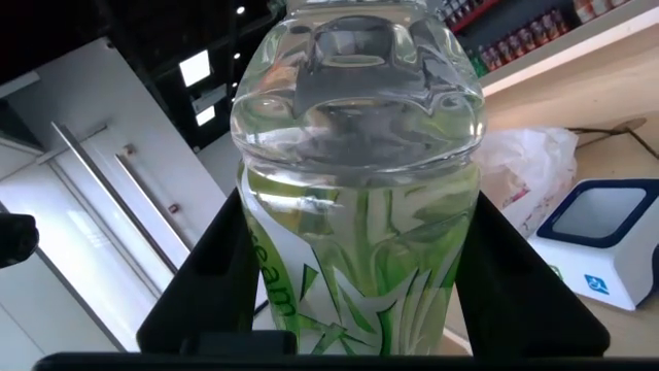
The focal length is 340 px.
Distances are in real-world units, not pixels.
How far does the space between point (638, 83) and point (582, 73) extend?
3.41 inches

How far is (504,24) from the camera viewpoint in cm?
214.6

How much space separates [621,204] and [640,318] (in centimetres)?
10.3

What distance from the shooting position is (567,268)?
0.334m

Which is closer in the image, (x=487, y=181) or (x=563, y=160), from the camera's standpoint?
(x=563, y=160)

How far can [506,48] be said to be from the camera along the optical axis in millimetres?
2199

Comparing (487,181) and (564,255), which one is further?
(487,181)

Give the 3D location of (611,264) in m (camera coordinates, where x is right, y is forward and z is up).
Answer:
(0.241, 0.286, -0.067)

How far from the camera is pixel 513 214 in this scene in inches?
18.77

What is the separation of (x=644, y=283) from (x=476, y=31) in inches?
97.02

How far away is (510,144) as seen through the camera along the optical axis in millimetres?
642

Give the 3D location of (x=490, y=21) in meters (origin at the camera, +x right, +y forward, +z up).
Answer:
(1.067, 2.200, 1.085)

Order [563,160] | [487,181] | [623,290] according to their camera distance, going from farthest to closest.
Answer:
1. [487,181]
2. [563,160]
3. [623,290]

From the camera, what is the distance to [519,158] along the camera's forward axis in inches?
24.62

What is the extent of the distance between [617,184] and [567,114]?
428 mm

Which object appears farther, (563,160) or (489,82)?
(489,82)

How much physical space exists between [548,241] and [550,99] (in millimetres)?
491

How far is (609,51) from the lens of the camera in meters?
0.566

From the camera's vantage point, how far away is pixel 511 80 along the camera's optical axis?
25.33 inches

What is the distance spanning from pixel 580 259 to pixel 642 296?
5.0 cm

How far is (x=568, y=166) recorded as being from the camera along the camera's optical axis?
1.621 feet

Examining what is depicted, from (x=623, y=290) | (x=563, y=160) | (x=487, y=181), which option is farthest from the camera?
(x=487, y=181)

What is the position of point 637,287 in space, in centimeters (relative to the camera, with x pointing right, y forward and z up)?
(26.8, 29.0, -8.7)
